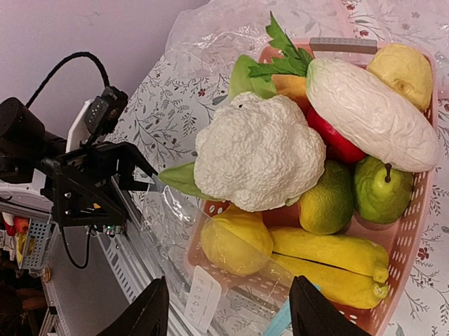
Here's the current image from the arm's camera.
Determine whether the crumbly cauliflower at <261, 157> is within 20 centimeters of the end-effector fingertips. Yes.
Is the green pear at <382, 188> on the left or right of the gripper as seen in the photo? Right.
